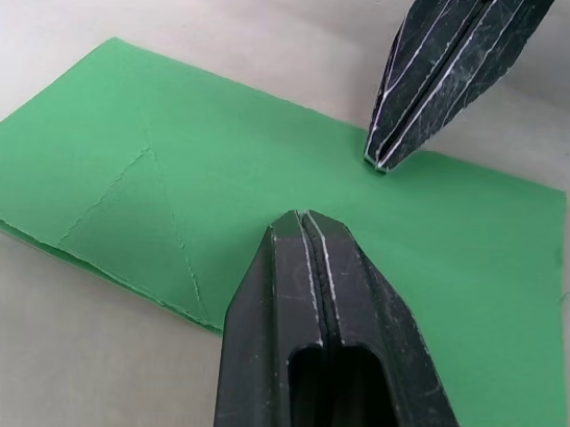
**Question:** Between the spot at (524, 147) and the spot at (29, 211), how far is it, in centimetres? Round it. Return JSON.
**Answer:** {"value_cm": 14}

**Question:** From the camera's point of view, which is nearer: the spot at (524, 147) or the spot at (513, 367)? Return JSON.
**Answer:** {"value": "spot at (513, 367)"}

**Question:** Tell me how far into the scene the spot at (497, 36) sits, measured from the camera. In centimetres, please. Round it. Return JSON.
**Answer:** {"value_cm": 10}

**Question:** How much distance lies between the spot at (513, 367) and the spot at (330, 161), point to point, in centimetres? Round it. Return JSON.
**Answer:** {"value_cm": 6}

